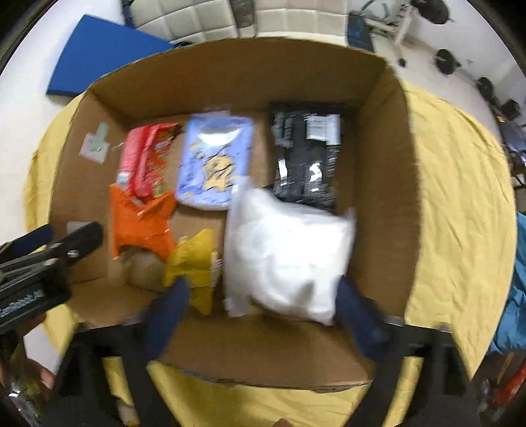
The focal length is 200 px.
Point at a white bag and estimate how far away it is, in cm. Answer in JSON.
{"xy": [285, 250], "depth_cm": 14.5}
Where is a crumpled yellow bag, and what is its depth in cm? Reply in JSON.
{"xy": [194, 265], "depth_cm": 16.2}
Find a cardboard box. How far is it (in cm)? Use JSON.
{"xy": [229, 75], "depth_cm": 15.9}
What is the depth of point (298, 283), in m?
0.144
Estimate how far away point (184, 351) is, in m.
0.125
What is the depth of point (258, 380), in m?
0.104
